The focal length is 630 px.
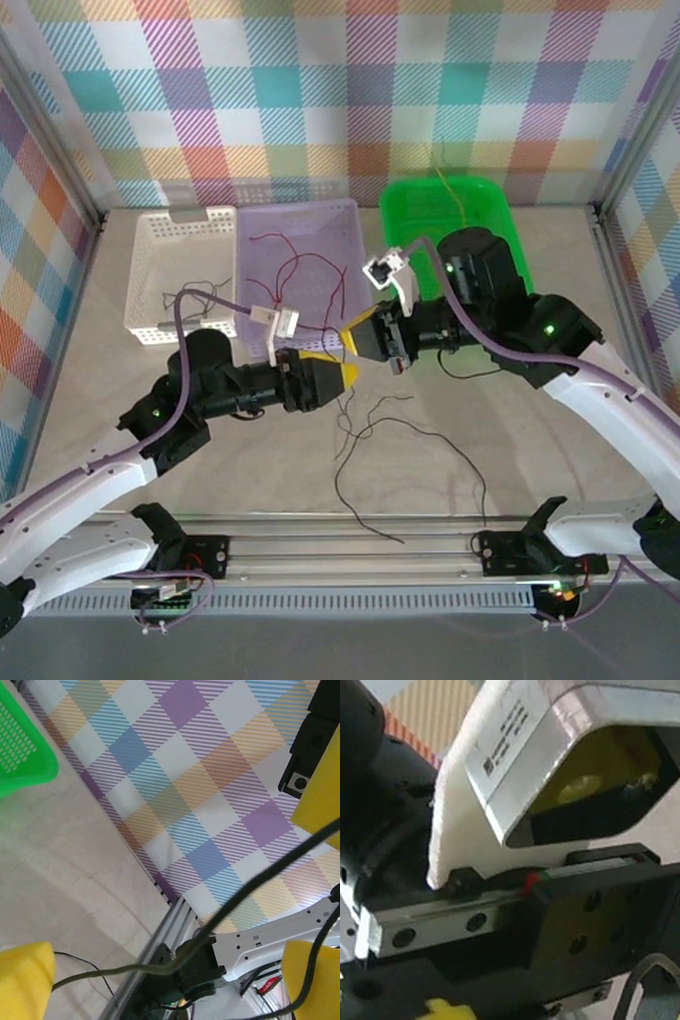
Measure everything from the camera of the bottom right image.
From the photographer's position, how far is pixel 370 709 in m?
0.202

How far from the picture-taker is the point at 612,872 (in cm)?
18.0

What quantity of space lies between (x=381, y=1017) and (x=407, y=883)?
6.6cm

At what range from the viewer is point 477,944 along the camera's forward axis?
0.554 ft

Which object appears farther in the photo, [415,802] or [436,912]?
[415,802]

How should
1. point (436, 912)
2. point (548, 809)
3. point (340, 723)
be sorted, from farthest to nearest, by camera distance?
point (340, 723), point (436, 912), point (548, 809)

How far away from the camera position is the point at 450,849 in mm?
162

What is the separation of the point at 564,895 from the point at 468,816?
1.28 inches

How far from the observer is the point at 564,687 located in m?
0.116

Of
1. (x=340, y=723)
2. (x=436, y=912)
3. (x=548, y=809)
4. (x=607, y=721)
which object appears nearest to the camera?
(x=607, y=721)

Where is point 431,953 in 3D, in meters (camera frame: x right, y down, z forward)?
(-0.019, 0.026, 0.160)

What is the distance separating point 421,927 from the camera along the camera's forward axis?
15.2 cm

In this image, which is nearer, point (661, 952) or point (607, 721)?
point (607, 721)

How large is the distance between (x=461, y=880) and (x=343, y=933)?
1.030 ft

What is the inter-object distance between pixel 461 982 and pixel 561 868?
42mm

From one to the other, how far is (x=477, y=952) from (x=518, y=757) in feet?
0.213

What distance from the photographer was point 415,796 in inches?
8.14

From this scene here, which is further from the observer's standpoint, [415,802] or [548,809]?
[415,802]

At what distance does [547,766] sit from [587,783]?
0.016 meters

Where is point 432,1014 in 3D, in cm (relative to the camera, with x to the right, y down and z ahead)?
(-1.5, 3.3, 12.7)

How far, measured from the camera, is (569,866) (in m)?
0.181

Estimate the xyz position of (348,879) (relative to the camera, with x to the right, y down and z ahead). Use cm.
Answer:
(-5.0, 0.9, 20.5)

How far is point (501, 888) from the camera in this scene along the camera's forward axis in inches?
6.72
